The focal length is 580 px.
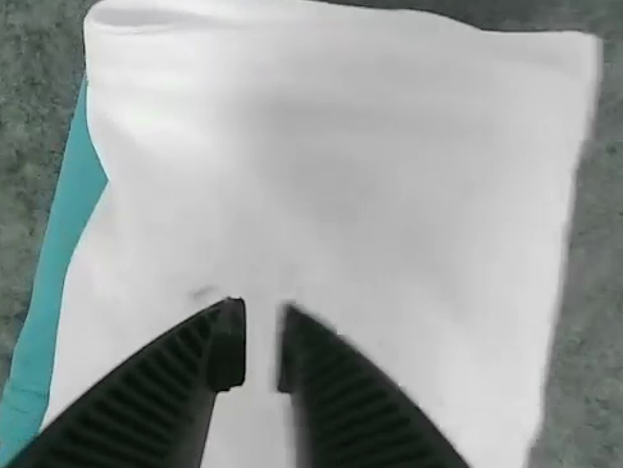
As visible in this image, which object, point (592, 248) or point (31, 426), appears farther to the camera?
point (592, 248)

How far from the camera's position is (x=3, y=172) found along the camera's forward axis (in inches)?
8.72

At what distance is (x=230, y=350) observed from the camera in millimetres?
121

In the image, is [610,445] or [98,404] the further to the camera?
[610,445]

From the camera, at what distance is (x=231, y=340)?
0.121m

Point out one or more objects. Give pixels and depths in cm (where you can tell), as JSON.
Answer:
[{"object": "folded white shirt", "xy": [353, 157]}, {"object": "teal shirt", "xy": [59, 260], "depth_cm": 18.5}]

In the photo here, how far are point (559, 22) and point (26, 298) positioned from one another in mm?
247

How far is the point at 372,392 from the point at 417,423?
1.0 cm

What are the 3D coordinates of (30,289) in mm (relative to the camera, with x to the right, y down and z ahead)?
(-113, 22, 228)

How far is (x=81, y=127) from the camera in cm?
17.8

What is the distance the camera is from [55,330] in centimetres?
18.3

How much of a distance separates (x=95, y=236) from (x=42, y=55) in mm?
87

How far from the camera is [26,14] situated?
21.6cm

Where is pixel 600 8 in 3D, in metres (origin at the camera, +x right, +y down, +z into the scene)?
(0.122, -0.096, 0.249)

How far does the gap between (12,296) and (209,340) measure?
0.489 ft

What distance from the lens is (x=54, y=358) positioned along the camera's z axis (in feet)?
0.598

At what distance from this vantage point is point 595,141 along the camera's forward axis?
25.6 cm

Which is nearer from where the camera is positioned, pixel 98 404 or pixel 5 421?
pixel 98 404
